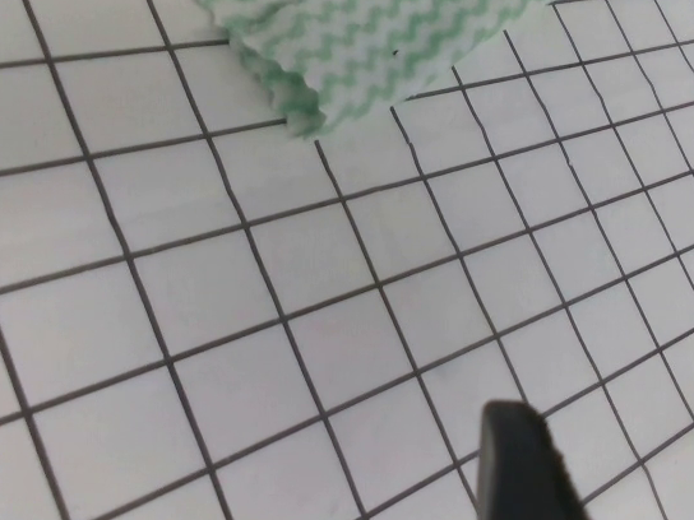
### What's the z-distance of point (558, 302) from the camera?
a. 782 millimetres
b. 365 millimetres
b

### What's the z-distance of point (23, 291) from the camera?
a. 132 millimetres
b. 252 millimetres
b

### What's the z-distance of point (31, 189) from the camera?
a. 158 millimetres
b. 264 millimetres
b

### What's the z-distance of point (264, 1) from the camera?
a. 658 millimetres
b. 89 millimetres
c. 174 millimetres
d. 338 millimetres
d

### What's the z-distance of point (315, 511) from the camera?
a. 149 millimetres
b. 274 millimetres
b

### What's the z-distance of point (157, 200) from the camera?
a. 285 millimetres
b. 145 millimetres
a

